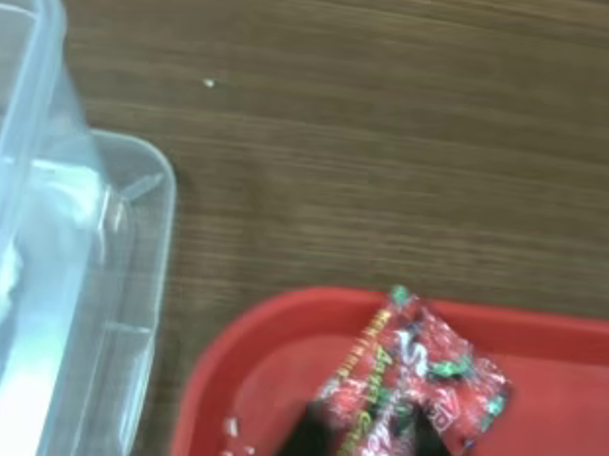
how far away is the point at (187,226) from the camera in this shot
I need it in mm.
Around 256 millimeters.
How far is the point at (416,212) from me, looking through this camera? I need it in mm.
I'd say 261 millimeters.
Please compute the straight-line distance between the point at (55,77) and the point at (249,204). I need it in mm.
Approximately 111 millimeters.
